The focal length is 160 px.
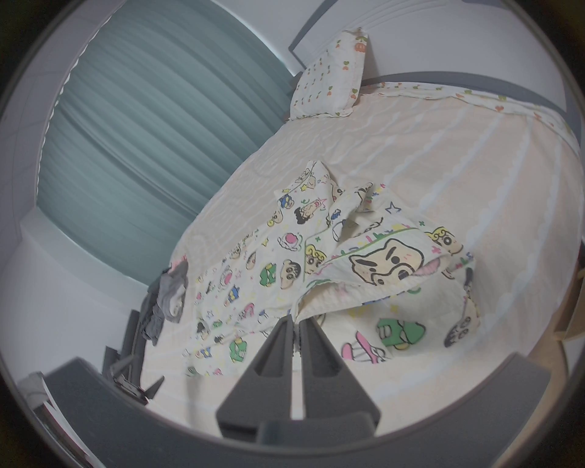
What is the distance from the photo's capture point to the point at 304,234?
0.294 metres

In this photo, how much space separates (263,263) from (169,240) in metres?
1.920

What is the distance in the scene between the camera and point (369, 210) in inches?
8.67

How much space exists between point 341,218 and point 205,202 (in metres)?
1.688

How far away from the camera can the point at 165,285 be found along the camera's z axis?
0.553 meters

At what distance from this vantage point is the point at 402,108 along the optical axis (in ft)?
0.977

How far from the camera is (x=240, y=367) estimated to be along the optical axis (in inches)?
8.19

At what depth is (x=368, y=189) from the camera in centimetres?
21.7

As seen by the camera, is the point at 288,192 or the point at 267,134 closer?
the point at 288,192

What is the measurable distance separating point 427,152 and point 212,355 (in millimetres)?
564

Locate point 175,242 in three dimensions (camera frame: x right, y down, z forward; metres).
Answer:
(-1.428, 0.101, 1.666)

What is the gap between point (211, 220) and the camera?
2.778 feet

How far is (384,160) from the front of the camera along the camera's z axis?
256mm

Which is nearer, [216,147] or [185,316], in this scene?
[185,316]

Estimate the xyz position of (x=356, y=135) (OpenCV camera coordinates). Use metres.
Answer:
(0.170, -0.260, 0.356)

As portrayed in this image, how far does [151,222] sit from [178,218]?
1.144ft

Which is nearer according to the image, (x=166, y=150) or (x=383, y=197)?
(x=383, y=197)

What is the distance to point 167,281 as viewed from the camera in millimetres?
564

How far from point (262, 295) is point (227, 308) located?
0.386ft

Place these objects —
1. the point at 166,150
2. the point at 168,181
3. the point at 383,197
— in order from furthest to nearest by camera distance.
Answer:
the point at 168,181
the point at 166,150
the point at 383,197

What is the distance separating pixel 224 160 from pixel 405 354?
169.2cm

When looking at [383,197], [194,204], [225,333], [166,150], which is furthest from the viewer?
[194,204]

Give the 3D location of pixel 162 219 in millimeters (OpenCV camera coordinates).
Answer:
(-1445, -166, 1456)
